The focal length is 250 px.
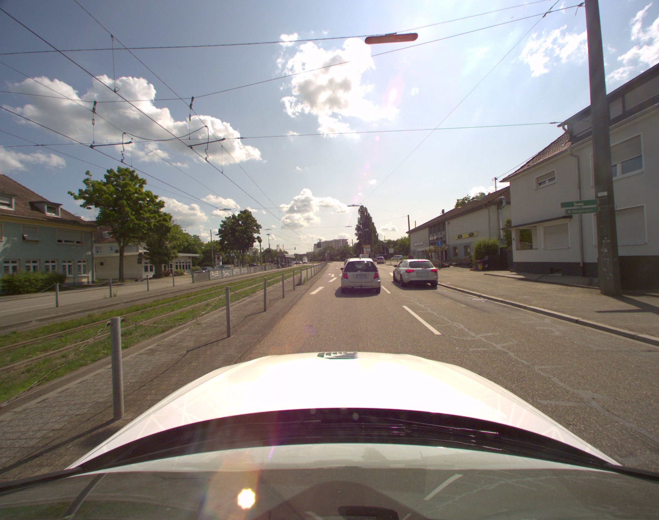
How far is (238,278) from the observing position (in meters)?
23.7

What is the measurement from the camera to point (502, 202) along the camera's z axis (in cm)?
2615

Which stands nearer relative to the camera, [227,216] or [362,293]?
[362,293]

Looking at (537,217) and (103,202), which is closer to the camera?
(537,217)

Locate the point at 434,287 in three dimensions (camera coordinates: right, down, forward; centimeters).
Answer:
(510, 145, 1258)

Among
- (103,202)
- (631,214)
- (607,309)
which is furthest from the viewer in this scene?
(103,202)

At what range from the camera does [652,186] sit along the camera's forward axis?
971 centimetres

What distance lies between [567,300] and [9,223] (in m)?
36.5

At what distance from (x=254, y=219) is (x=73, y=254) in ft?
110

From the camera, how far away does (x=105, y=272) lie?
35.9 m

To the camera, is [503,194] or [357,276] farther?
[503,194]

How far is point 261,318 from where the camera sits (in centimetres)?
608

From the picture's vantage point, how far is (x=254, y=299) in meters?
9.41

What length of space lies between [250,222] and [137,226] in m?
29.7

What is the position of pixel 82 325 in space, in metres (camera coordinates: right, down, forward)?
(-7.31, 1.94, 7.17)

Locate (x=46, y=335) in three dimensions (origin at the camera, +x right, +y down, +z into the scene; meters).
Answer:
(-7.34, 1.94, 6.29)

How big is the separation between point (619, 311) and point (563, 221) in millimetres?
10413

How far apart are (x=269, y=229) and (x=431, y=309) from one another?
186 ft

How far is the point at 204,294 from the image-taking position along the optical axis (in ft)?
43.4

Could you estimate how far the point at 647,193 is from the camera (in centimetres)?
987

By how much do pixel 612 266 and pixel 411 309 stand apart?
21.5 feet

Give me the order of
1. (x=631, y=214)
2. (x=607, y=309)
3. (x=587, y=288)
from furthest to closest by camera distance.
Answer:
(x=631, y=214) > (x=587, y=288) > (x=607, y=309)

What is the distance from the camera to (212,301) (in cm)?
1059
